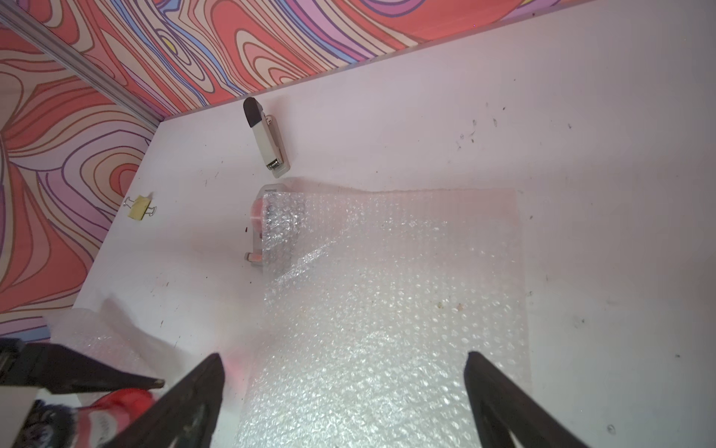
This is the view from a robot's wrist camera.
finger-to-grey tape dispenser located at (257, 229) gap	29.0cm
the stapler located at (265, 139) fingertip range	40.7cm
